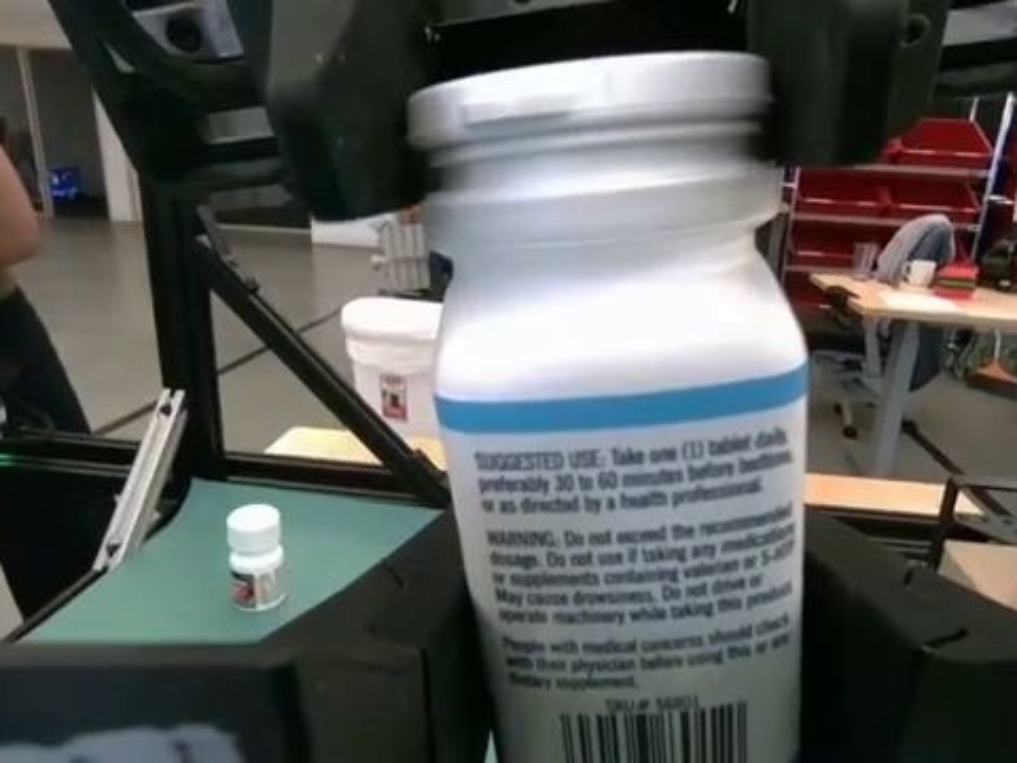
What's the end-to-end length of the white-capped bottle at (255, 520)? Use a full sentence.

Physically, the white-capped bottle at (255, 520) is about 7.3 centimetres in length.

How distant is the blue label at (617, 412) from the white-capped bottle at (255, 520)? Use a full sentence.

Measured in 3D, the distance from the white-capped bottle at (255, 520) to the blue label at (617, 412) is 46.3 centimetres.

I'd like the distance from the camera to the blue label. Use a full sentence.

The camera is separated from the blue label by 6.2 centimetres.

